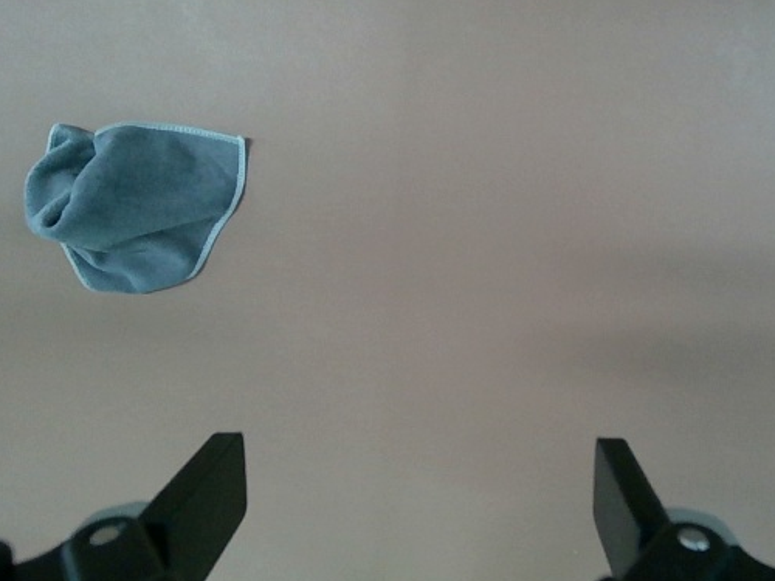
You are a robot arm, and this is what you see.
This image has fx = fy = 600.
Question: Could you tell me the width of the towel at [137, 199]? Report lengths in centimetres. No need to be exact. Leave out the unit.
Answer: 19

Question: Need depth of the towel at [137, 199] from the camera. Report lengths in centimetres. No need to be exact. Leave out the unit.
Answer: 52

